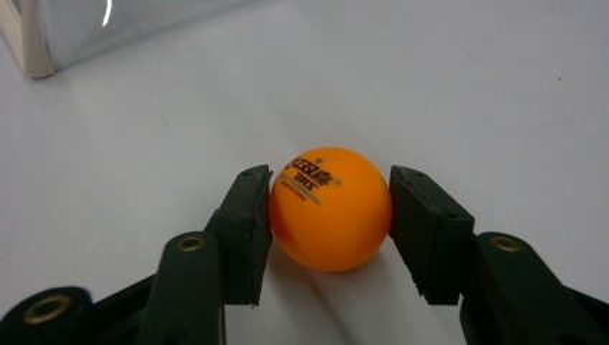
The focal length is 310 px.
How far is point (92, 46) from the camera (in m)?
0.149
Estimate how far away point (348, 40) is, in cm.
16.5
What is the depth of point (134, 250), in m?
0.110
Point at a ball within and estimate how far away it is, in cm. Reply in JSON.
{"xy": [331, 197], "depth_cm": 7.1}
